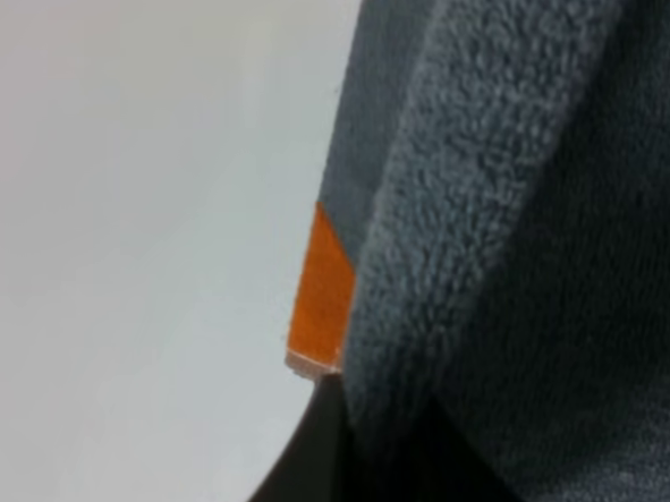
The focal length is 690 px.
1. Quick one: the point at <8, 158> nearer the lens than the point at <257, 147>? True or false?
False
2. Tell me the distance from the viewpoint to the point at <293, 243>. Measure in mm. Digits only.
192
3. Along the viewing direction, how far away is the point at <123, 458>, in mm? Digits only.
224
4. How far off is the point at <7, 442> from whoever took this picture, in mm? Digits only.
245
5. What's the camera depth reading for the point at <228, 490>, in mm? Digits only.
209
6. depth of the point at <124, 169>
Measure in mm. Digits only.
214
7. The point at <124, 169> is how far from the point at <257, 147>, in mm? Digits only.
48
